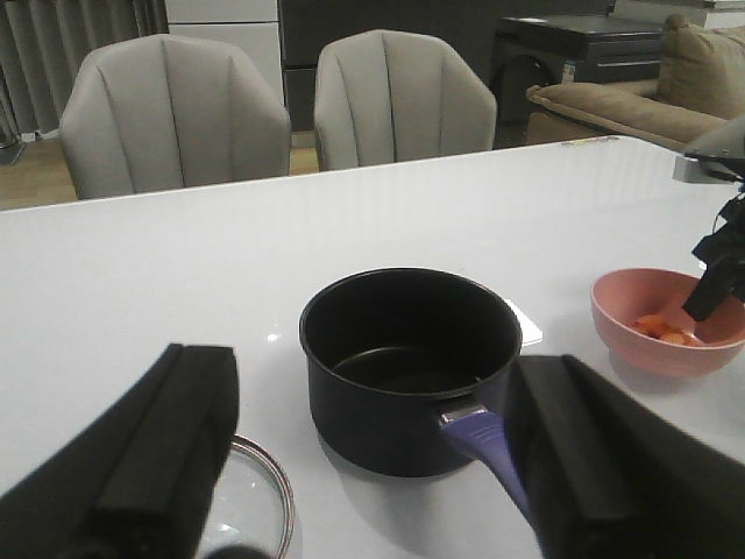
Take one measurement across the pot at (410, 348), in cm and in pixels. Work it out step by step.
True span ≈ 17.2 cm
Edge pixels: (408, 268), (415, 476)
Span in pixels = √((415 − 408)² + (476 − 268)²) = 208 px
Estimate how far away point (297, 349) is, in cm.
54.7
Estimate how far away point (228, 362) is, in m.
0.105
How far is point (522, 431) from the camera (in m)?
0.103
